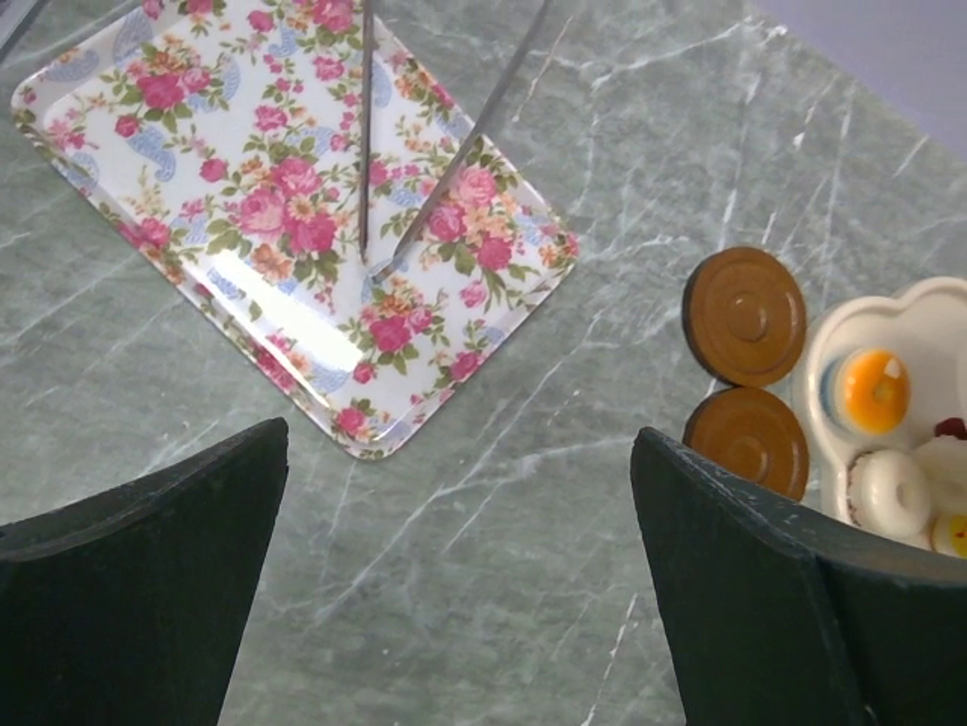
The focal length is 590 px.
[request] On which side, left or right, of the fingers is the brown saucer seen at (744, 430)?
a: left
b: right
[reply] b
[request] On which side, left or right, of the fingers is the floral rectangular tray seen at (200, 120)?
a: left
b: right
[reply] a
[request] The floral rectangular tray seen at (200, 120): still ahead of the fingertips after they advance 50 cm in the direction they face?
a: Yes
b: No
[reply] b
